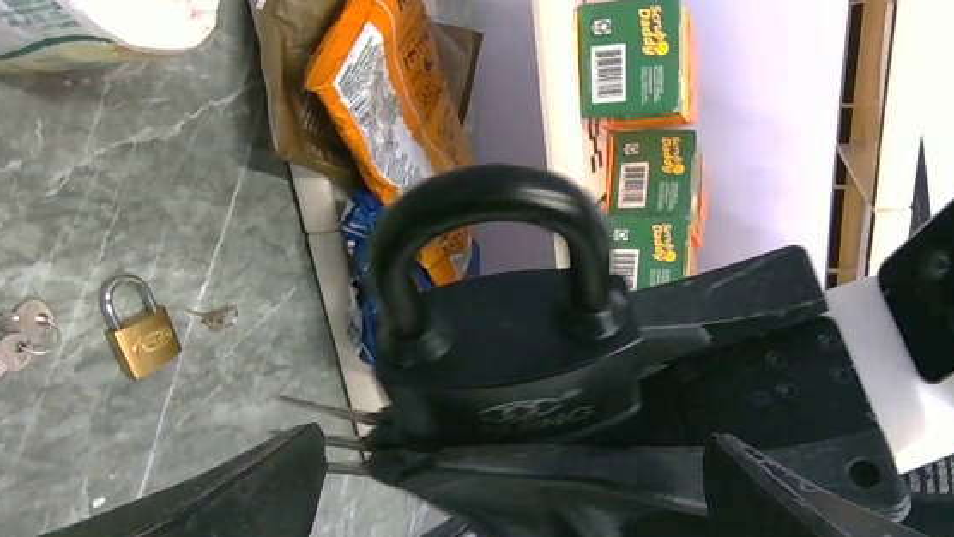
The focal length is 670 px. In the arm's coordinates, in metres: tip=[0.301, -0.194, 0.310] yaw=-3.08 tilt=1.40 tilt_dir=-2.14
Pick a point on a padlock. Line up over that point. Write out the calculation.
Padlock: pixel (508, 349)
Spot straight below the gripper: (511, 440)
Gap right in the picture ~ -0.022 m
Gap up in the picture ~ 0.018 m
Picture right, in the arm's axes = (cos(yaw), sin(yaw)) = (cos(-3.08), sin(-3.08)) = (-0.998, -0.062)
Picture up, in the arm's axes = (-sin(yaw), cos(yaw)) = (0.062, -0.998)
Move = gap right * picture right + gap up * picture up = -0.022 * (-0.998, -0.062) + 0.018 * (0.062, -0.998) = (0.023, -0.017) m
Goal = tip + move = (0.301, -0.194) + (0.023, -0.017) = (0.324, -0.211) m
Length of the move = sqrt(0.023**2 + (-0.017)**2) = 0.029 m
Lined up before the move (within 0.02 m)? 0.029 >= 0.02, so no
